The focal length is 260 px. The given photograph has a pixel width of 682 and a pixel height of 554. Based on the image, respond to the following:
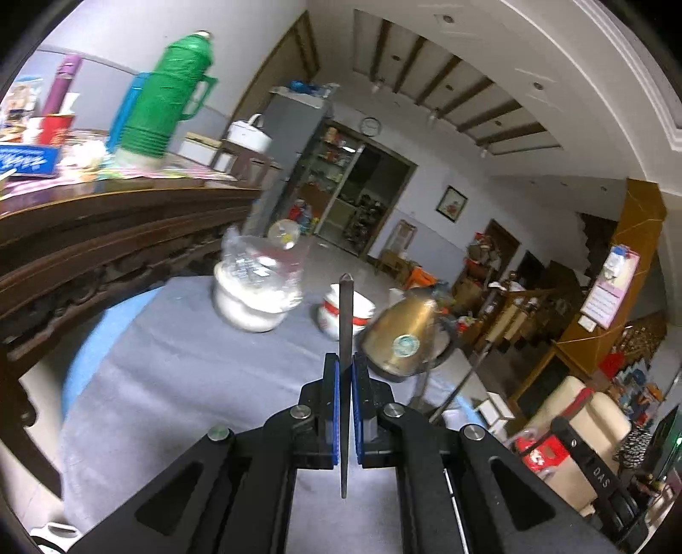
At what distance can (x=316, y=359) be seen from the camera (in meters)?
0.52

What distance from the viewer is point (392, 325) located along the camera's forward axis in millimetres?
568

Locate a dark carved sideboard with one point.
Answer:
(107,230)

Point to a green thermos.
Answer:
(171, 94)

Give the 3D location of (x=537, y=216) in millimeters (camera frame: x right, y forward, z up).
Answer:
(4226, 4254, 1625)

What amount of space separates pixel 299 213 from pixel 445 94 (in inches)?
115.24

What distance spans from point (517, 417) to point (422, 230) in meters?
3.65

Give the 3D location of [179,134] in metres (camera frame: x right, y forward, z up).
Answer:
(-1.142, 1.345, 1.123)

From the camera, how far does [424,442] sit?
0.06m

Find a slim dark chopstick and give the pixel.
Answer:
(345,324)

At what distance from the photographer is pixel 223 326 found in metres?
0.46

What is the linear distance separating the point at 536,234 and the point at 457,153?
2.51 meters

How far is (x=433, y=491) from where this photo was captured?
46 millimetres

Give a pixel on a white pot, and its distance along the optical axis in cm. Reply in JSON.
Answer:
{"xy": [249, 305], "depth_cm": 43.5}

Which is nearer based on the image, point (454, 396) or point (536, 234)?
point (454, 396)

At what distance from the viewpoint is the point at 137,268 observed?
1.251 ft

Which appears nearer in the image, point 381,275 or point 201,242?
point 201,242

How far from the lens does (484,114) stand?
2.40 meters

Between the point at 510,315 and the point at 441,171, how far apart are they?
2.85m

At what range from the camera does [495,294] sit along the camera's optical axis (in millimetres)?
2926

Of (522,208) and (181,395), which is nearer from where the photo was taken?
(181,395)
